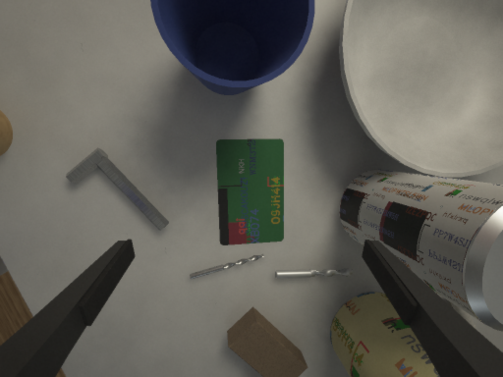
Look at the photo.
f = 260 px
Tell me the sideways distance I'd have to cover to line up with the drill bit at pixel (223, 267). In meters, please. Roughly is fine.
=> 0.02 m to the left.
Align with the hex key: left or right?
=> Left.
Relative to the TCP, is the spot at (143, 185) off to the right?
=> No.
